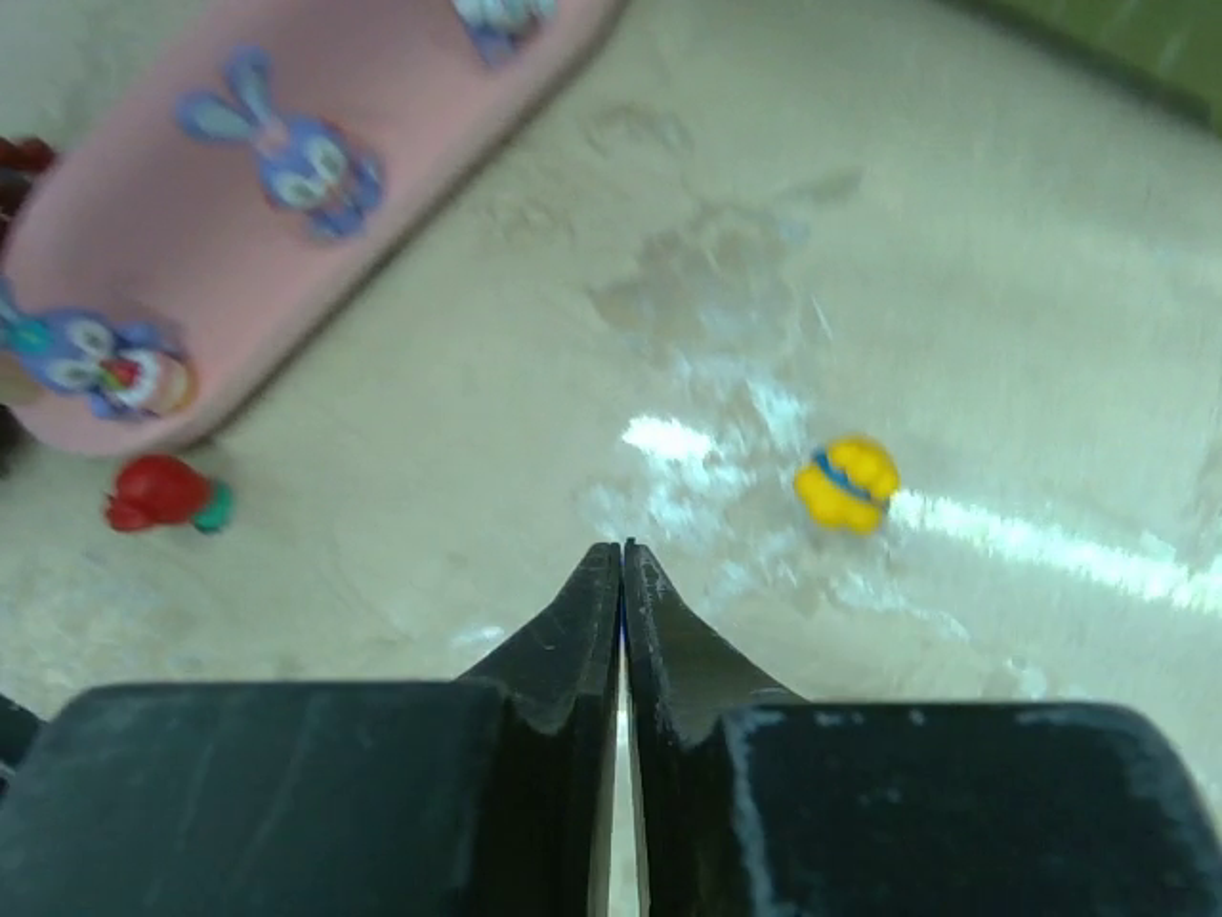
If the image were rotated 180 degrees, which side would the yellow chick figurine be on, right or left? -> left
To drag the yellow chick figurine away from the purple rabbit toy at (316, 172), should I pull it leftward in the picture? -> no
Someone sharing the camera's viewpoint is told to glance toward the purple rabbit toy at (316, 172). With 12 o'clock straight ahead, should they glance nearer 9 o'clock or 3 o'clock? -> 9 o'clock
